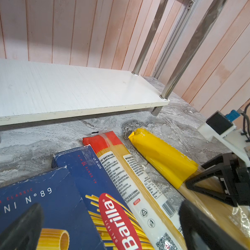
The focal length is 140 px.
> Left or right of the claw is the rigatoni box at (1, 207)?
left
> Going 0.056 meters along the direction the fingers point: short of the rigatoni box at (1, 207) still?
No
